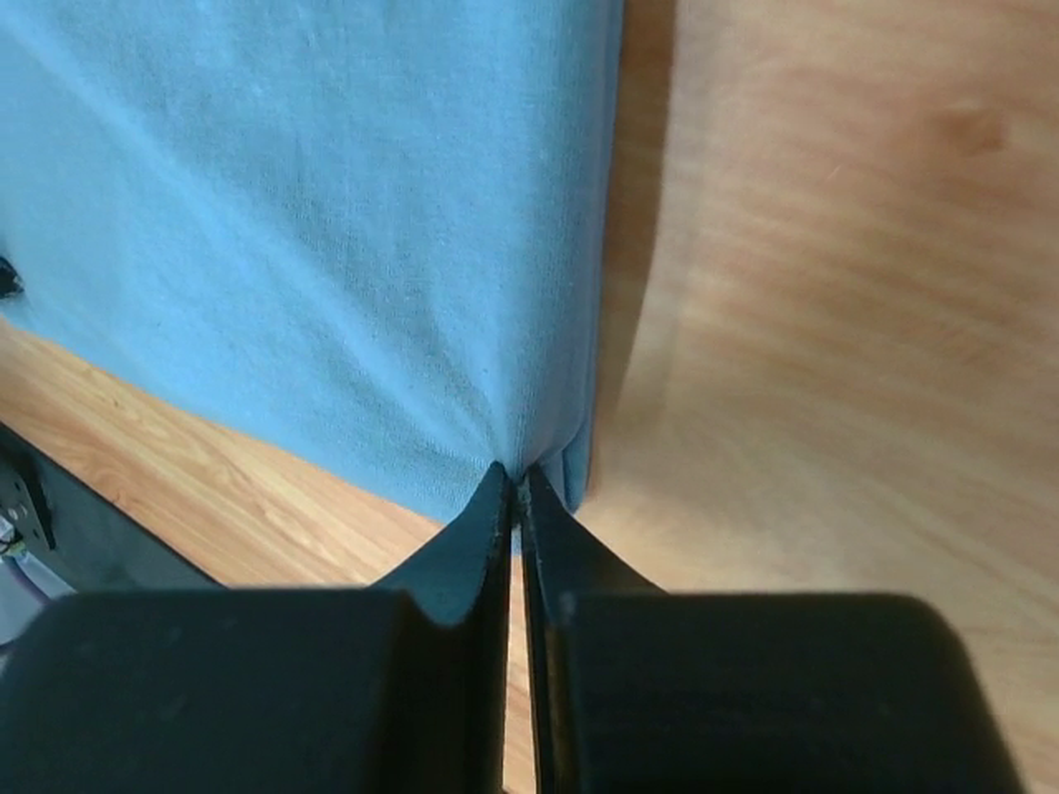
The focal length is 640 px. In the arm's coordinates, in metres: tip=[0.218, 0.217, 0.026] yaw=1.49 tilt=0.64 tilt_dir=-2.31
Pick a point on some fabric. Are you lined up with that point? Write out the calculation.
Fabric: at (310, 215)
Going straight down, the gripper lands at: (547, 452)
Error right in the picture ≈ -0.066 m
Error up in the picture ≈ 0.052 m
Picture right, in the arm's axes = (cos(yaw), sin(yaw)) = (cos(1.49), sin(1.49)) = (0.081, 0.997)
Picture up, in the arm's axes = (-sin(yaw), cos(yaw)) = (-0.997, 0.081)
Move = error right * picture right + error up * picture up = -0.066 * (0.081, 0.997) + 0.052 * (-0.997, 0.081) = (-0.057, -0.062) m
New position = tip + move = (0.218, 0.217) + (-0.057, -0.062) = (0.161, 0.155) m
Distance to move = sqrt((-0.057)^2 + (-0.062)^2) = 0.084 m
Lined up (within 0.02 m)? 0.084 >= 0.02, so no
